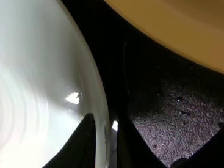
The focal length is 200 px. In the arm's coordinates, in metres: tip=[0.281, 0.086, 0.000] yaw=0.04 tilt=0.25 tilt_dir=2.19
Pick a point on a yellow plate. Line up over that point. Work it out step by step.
Yellow plate: at (203, 4)
Where the gripper would land: (103, 128)
Offset right in the image ≈ 0.036 m
Offset up in the image ≈ 0.058 m
Image right, in the arm's axes = (cos(yaw), sin(yaw)) = (cos(0.04), sin(0.04)) = (0.999, 0.040)
Image up, in the arm's axes = (-sin(yaw), cos(yaw)) = (-0.040, 0.999)
Move = offset right * image right + offset up * image up = 0.036 * (0.999, 0.040) + 0.058 * (-0.040, 0.999) = (0.034, 0.059) m
Target = tip + move = (0.281, 0.086) + (0.034, 0.059) = (0.315, 0.145) m
Length of the move = sqrt(0.034^2 + 0.059^2) = 0.068 m
Lined up before the move (within 0.02 m)? 0.068 >= 0.02, so no
